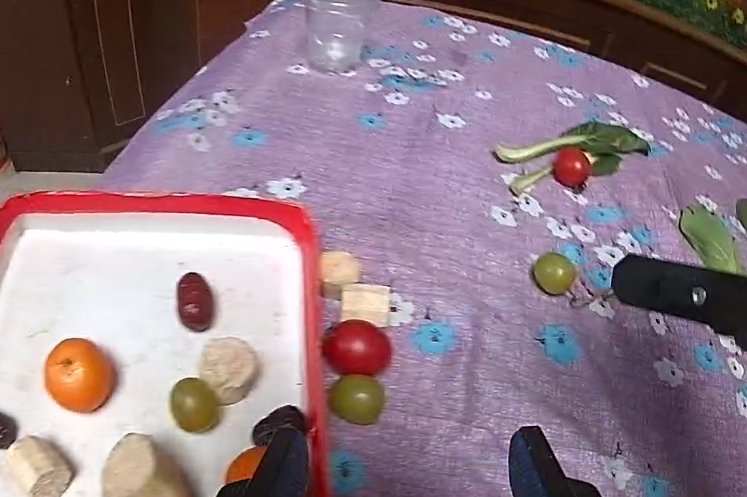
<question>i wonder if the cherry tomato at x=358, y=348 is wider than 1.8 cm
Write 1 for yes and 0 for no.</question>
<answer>1</answer>
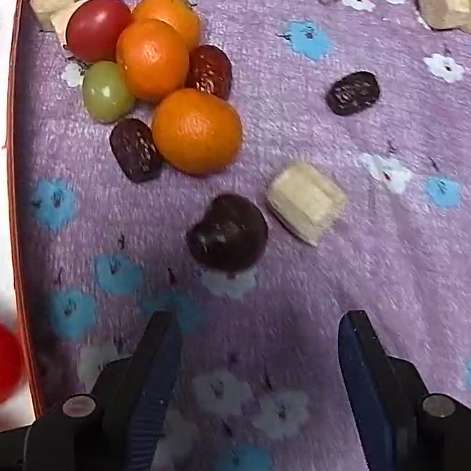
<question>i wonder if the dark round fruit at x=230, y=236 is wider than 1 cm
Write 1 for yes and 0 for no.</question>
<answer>1</answer>
